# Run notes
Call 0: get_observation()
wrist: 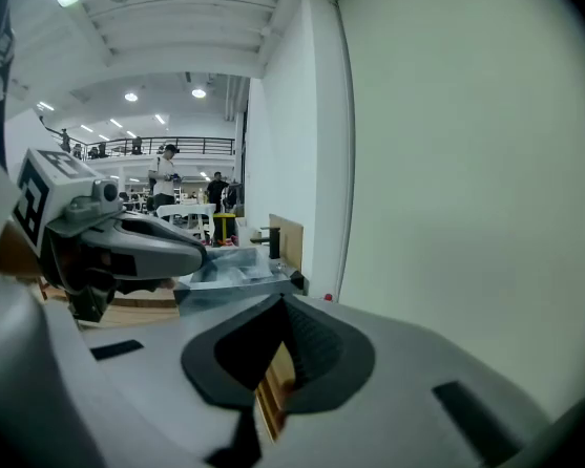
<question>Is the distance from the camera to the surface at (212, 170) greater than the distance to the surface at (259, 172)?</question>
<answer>yep</answer>
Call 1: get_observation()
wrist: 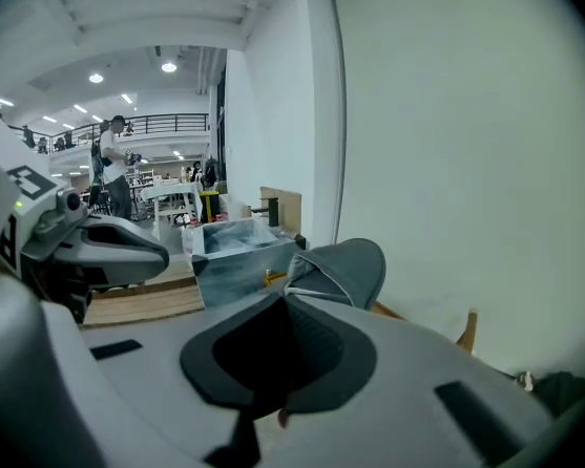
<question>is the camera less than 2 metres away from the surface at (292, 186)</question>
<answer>yep</answer>
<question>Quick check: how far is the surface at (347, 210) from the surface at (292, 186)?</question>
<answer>approx. 0.33 metres</answer>
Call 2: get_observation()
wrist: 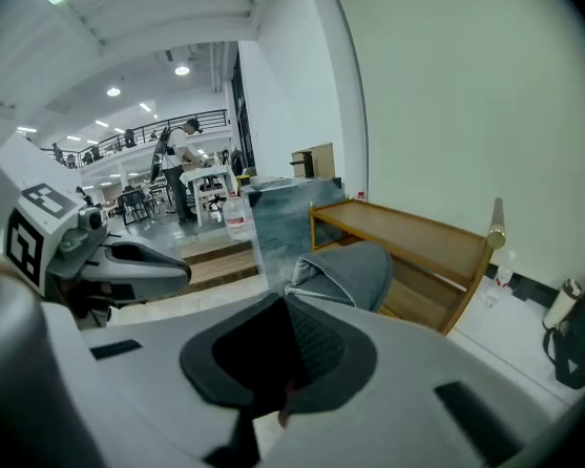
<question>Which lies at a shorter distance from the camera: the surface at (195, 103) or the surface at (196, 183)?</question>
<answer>the surface at (196, 183)</answer>
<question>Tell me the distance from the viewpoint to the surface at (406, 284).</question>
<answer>approx. 0.55 metres</answer>
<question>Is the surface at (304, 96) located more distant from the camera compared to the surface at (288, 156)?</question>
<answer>nope</answer>
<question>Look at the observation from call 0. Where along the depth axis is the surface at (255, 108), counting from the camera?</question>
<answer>approx. 1.80 metres</answer>
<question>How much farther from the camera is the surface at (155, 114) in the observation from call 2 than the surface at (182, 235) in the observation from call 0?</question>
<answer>3.70 metres</answer>
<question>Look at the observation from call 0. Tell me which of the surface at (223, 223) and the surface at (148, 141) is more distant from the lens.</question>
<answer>the surface at (148, 141)</answer>
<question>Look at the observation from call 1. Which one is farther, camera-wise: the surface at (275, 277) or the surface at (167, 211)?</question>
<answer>the surface at (167, 211)</answer>
